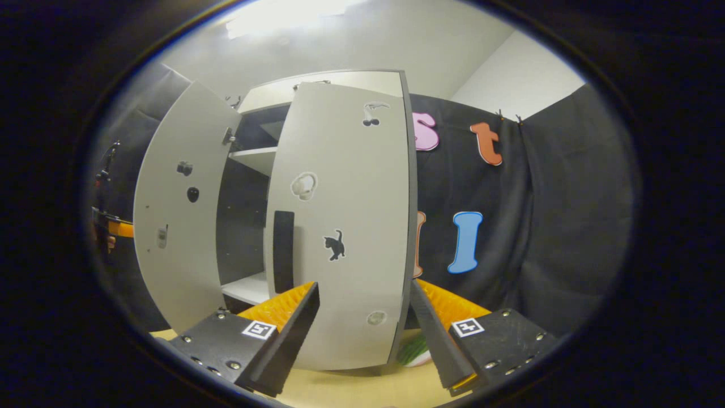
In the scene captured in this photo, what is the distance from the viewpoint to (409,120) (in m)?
0.34

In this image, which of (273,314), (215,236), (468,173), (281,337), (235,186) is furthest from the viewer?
(468,173)

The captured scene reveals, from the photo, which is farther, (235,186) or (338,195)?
(235,186)

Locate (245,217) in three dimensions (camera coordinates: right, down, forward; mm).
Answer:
(-394, 35, 516)

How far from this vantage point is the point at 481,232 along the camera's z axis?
26.68 inches

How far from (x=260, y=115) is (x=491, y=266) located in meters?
1.15

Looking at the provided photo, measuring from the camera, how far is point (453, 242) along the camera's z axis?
2.239 ft

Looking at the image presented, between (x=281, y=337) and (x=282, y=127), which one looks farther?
(x=282, y=127)

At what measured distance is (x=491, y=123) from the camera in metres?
0.69

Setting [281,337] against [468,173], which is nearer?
[281,337]

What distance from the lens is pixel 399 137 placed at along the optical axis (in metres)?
0.33

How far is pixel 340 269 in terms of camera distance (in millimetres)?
301

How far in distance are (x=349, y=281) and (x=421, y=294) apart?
210mm

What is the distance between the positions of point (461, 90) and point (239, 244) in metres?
2.38

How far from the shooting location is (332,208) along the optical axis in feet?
1.00

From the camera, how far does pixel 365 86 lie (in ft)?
1.26

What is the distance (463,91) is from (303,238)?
219.0cm

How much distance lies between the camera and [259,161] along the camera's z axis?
1.524 feet

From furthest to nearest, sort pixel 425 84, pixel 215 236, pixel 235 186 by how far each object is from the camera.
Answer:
1. pixel 425 84
2. pixel 235 186
3. pixel 215 236

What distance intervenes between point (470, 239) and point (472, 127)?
0.61 metres

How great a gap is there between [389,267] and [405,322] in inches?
6.12

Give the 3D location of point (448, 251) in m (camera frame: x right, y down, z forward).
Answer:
(0.360, 0.206, 0.684)

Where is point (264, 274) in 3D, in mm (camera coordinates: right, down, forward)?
(-382, 290, 587)
